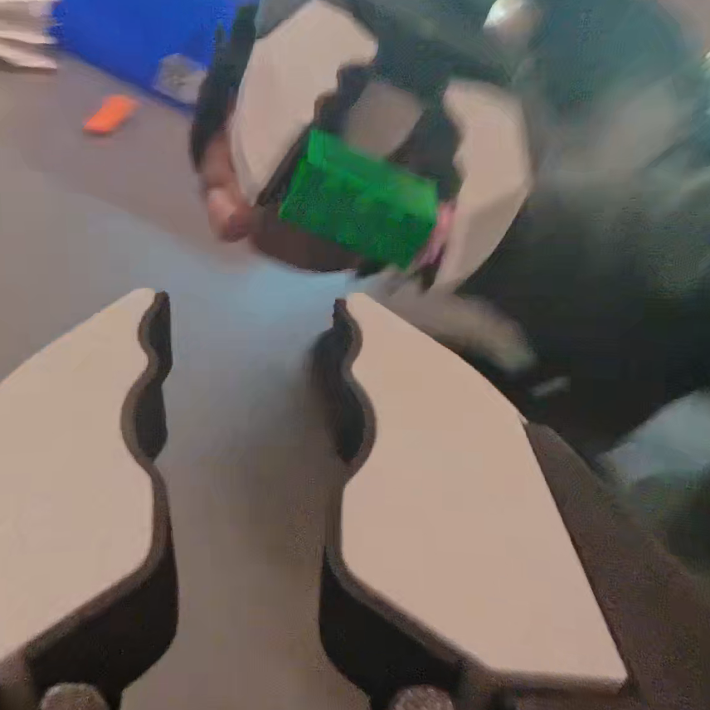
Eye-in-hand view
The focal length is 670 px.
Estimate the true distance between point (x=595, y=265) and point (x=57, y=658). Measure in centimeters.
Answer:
42 centimeters
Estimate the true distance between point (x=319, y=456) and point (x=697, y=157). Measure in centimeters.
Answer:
81 centimeters
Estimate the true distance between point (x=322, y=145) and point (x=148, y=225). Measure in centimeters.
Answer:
28 centimeters
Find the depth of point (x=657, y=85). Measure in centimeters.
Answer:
87 centimeters
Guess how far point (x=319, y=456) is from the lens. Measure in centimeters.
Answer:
31 centimeters
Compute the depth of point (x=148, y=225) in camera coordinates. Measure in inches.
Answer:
16 inches
